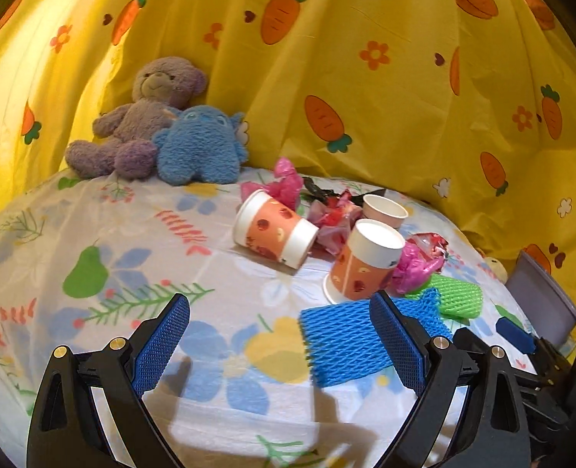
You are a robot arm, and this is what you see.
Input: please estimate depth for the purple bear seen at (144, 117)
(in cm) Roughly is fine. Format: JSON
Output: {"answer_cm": 43}
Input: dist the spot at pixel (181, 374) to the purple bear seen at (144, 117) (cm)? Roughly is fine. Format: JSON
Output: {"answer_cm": 54}
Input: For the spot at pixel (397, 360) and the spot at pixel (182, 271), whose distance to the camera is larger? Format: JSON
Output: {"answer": "spot at pixel (182, 271)"}
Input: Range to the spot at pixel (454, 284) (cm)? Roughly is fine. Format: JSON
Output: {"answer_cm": 24}
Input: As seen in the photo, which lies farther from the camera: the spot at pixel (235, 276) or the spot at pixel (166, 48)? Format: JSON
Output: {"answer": "spot at pixel (166, 48)"}
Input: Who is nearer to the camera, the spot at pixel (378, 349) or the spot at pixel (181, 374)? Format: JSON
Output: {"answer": "spot at pixel (181, 374)"}
